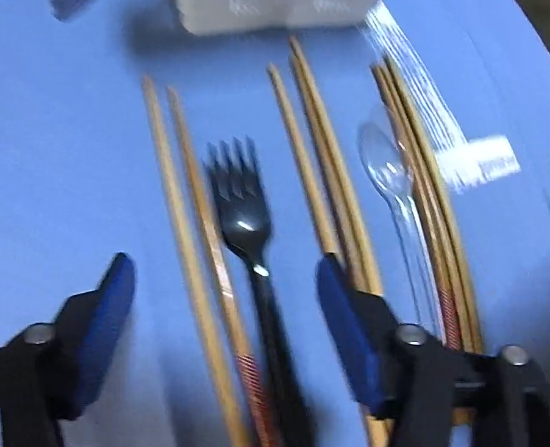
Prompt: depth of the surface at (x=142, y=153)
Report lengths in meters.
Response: 0.181 m.

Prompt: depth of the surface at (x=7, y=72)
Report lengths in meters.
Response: 0.176 m.

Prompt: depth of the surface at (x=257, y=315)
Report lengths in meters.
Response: 0.171 m.

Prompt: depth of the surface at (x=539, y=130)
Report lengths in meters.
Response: 0.247 m.

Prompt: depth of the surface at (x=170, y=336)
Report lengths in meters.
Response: 0.161 m.

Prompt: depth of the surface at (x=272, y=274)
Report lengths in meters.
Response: 0.178 m.

